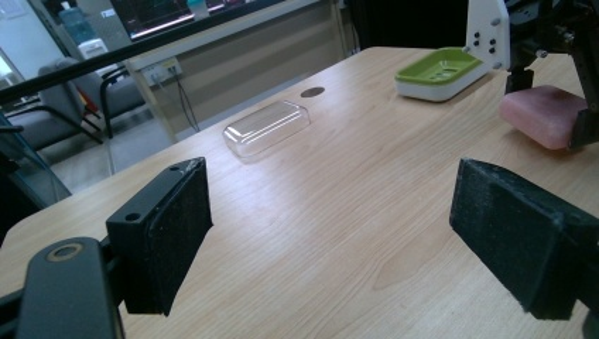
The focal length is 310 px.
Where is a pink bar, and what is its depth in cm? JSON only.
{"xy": [543, 117], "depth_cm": 26.8}
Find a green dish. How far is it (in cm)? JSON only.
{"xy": [440, 69], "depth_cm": 50.6}
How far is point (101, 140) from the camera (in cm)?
264.2
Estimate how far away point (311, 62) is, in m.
1.842
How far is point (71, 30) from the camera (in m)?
2.633
